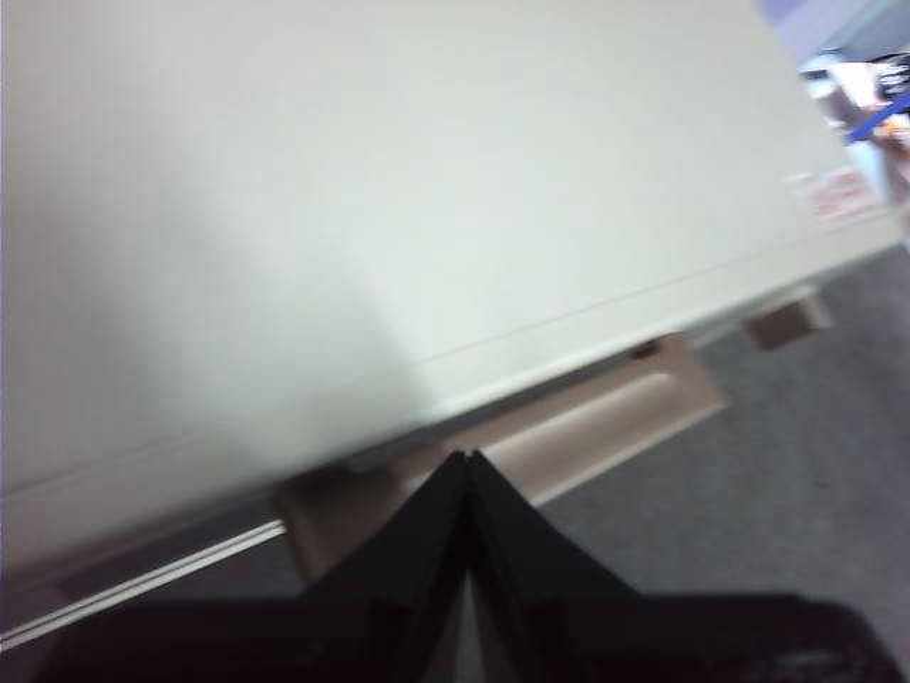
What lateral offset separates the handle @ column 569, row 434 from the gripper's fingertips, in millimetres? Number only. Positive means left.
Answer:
-26
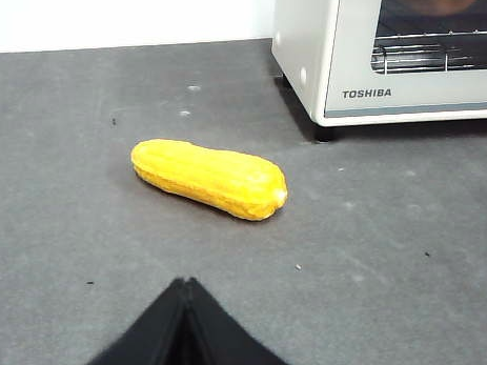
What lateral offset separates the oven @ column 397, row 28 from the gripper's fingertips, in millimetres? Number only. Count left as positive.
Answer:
-165
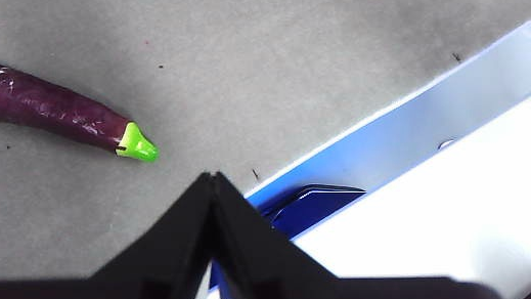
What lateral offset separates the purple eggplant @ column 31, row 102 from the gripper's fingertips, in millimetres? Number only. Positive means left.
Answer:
123
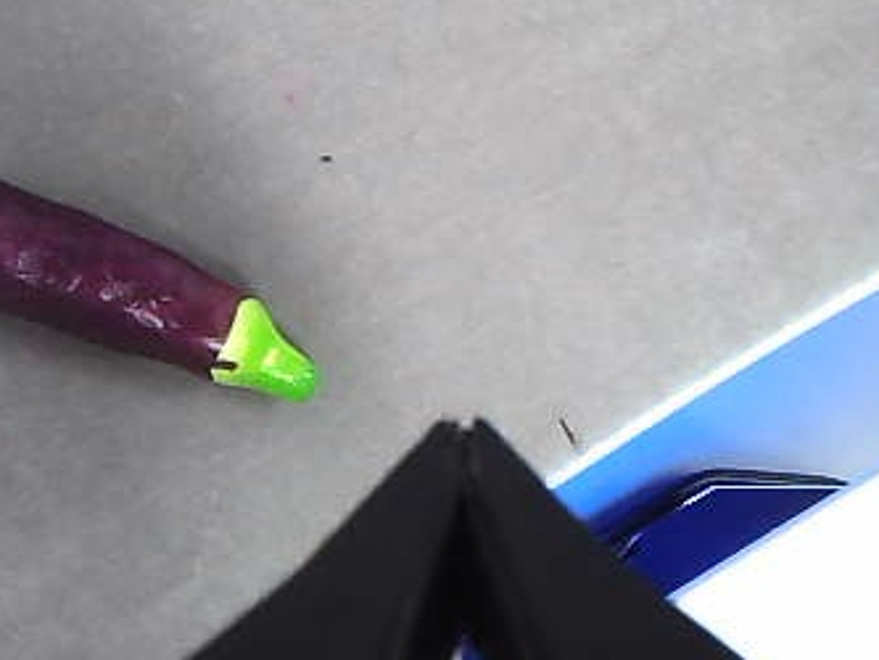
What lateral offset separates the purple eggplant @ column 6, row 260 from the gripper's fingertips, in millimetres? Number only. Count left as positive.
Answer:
122
